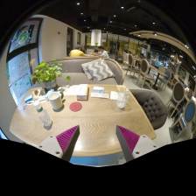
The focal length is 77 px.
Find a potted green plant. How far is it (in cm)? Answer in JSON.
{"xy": [46, 73], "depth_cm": 50.7}
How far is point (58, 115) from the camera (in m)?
0.429
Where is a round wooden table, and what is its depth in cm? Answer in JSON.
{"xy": [92, 122], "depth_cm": 41.7}
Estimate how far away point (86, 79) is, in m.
1.300
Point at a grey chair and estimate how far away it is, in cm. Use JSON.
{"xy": [154, 106], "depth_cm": 73.9}
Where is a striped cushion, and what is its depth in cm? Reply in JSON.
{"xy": [98, 69], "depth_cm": 129.0}
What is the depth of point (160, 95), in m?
2.025
